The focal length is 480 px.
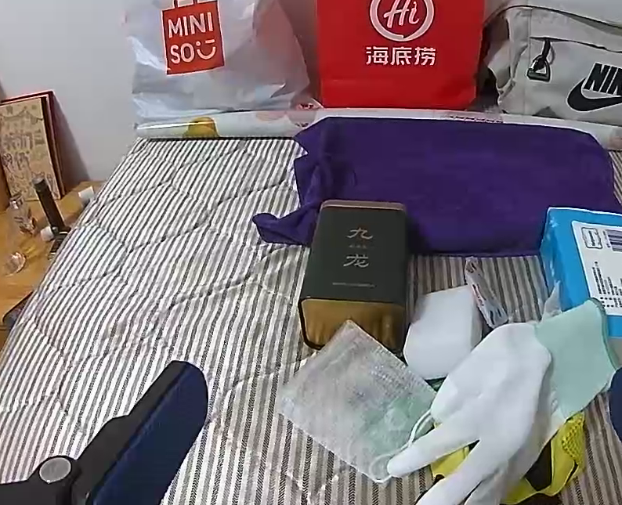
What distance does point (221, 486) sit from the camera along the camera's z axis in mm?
308

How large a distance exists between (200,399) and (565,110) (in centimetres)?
65.2

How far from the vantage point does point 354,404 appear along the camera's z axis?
0.337m

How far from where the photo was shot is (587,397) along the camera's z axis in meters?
0.277

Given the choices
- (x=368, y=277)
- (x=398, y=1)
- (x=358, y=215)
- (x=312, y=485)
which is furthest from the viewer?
(x=398, y=1)

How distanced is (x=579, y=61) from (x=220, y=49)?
0.489 meters

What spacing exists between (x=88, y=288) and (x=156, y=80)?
312 mm

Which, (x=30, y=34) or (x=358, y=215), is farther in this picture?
(x=30, y=34)

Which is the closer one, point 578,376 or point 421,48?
point 578,376

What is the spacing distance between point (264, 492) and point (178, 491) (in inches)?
2.50

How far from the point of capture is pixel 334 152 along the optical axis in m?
0.558

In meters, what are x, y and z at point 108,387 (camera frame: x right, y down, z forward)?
(-0.175, 0.113, 0.373)

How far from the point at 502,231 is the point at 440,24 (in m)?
0.322

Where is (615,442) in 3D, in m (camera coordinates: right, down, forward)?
(0.223, 0.151, 0.292)

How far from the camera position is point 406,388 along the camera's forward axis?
33.0 cm

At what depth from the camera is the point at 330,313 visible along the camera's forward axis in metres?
0.358

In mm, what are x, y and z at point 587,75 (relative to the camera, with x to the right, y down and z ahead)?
(378, -249, 557)

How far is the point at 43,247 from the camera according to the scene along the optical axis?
2.553 ft

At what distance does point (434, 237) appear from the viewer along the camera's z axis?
440 millimetres

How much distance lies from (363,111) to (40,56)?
652mm

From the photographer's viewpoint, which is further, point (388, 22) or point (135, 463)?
point (388, 22)

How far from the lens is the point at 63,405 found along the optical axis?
360mm

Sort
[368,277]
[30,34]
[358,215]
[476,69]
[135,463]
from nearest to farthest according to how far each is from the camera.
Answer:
[135,463] < [368,277] < [358,215] < [476,69] < [30,34]
